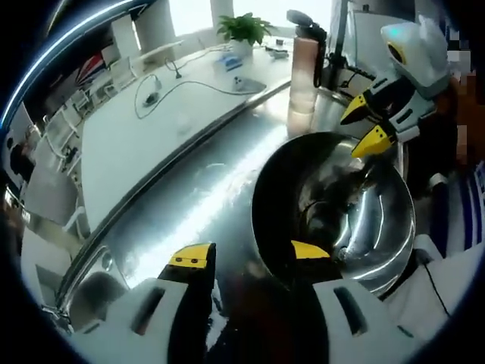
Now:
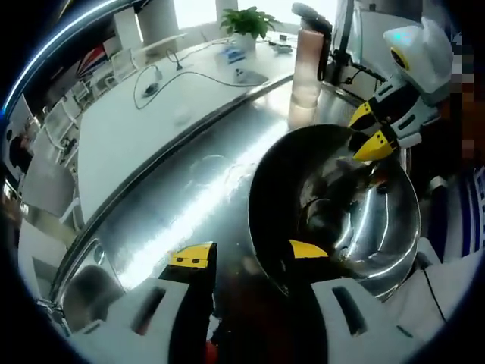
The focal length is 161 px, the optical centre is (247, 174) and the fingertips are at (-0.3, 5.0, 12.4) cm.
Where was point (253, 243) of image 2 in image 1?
[258, 246]
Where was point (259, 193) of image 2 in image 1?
[262, 198]
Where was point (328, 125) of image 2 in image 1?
[324, 133]
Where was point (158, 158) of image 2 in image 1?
[163, 168]
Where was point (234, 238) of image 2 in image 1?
[238, 241]
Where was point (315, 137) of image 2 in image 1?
[312, 145]
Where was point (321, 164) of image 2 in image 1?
[318, 170]
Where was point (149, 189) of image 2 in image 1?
[155, 196]
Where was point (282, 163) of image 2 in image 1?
[281, 171]
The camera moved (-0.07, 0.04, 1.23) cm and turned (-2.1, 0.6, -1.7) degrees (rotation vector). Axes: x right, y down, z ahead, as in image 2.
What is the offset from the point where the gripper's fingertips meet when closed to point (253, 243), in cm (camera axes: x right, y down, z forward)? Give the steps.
Match in image 1: (258, 246)
Lens distortion: small
Corrected for the turn = (258, 246) rotated by (2.1, -0.6, 1.7) degrees = (254, 239)
Parallax in y = 239 − 243 = -4 px, too small to triangulate
Depth ≈ 10.8 cm
Right of the camera ≈ 0.5 cm
Down from the camera ≈ 5.0 cm
From the fingertips = (right, down, depth) − fingertips = (0.5, 5.0, 10.8) − (-0.3, 5.0, 12.4) = (0.8, 0.0, -1.6) cm
Is that point where the fingertips would close? yes
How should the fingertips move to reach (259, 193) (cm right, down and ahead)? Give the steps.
Match in image 1: (262, 198)
Lens distortion: small
Corrected for the turn = (262, 198) rotated by (2.1, -0.6, 1.7) degrees = (260, 192)
Parallax in x = 260 − 259 = 1 px, too small to triangulate
Depth ≈ 13.3 cm
Right of the camera = (x − centre x) × depth / focal length = (259 − 247) × 13.3 / 161 = 1.0 cm
Down from the camera = (y − centre y) × depth / focal length = (193 − 174) × 13.3 / 161 = 1.6 cm
From the fingertips = (right, down, depth) − fingertips = (1.0, 1.6, 13.3) − (-0.3, 5.0, 12.4) = (1.3, -3.4, 0.9) cm
Is that point where the fingertips would close? no
